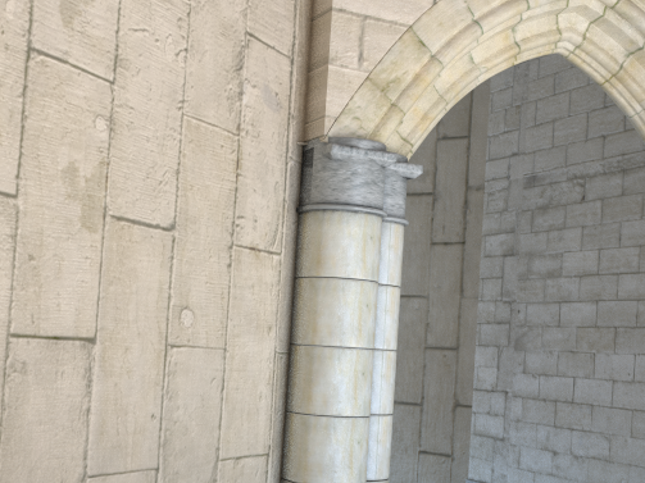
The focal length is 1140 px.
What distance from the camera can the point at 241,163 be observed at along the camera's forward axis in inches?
145

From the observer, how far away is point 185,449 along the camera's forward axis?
134 inches

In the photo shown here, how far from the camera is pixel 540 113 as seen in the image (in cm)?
654

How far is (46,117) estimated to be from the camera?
2.83m

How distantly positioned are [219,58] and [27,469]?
140 cm

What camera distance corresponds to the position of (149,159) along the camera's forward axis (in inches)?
127

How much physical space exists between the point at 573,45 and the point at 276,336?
1.75 metres

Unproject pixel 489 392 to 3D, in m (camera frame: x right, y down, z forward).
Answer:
(1.00, 0.91, 6.76)

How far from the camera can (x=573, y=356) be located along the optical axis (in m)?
5.99

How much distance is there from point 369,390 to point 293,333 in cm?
34

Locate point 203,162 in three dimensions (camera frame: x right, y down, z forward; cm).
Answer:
(-35, -24, 347)

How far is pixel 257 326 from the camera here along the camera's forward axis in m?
3.78

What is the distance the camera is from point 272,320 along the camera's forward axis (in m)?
3.87

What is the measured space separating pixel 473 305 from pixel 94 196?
431 cm

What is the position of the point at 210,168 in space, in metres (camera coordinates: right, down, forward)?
(-0.33, -0.22, 3.51)

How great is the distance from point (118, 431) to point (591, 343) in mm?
3371

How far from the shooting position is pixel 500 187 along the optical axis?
6868 millimetres

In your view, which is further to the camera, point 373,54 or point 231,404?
point 373,54

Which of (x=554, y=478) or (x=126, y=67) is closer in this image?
(x=126, y=67)

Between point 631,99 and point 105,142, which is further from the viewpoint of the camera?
point 631,99

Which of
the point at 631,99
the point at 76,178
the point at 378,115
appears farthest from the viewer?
the point at 631,99

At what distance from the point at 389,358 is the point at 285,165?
30.6 inches

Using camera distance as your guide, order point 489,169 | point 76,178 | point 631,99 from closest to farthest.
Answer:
point 76,178 → point 631,99 → point 489,169
